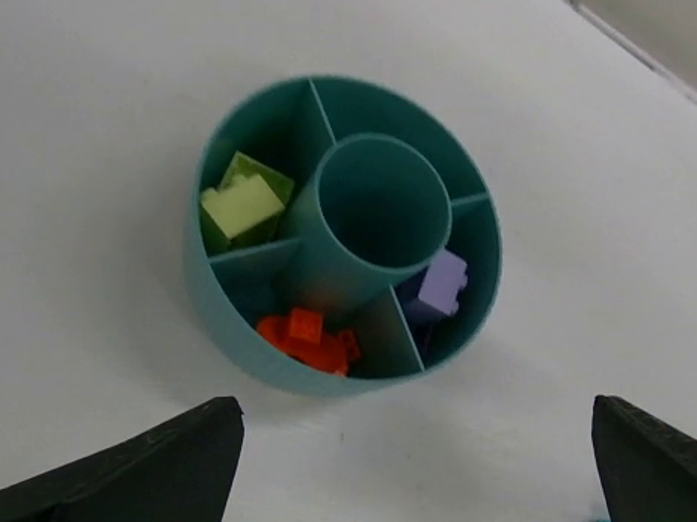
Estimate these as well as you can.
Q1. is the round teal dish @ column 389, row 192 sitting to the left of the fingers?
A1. yes

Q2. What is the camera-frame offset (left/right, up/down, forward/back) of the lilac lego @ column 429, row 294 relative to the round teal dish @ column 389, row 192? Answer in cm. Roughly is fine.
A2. right 2 cm, down 5 cm, forward 1 cm

